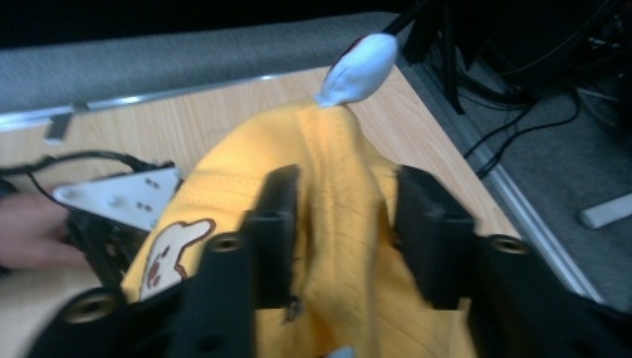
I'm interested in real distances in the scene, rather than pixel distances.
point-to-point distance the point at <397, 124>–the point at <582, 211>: 112 cm
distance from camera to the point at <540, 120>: 144 cm
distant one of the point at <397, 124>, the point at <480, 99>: the point at <480, 99>
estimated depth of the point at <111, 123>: 43 cm
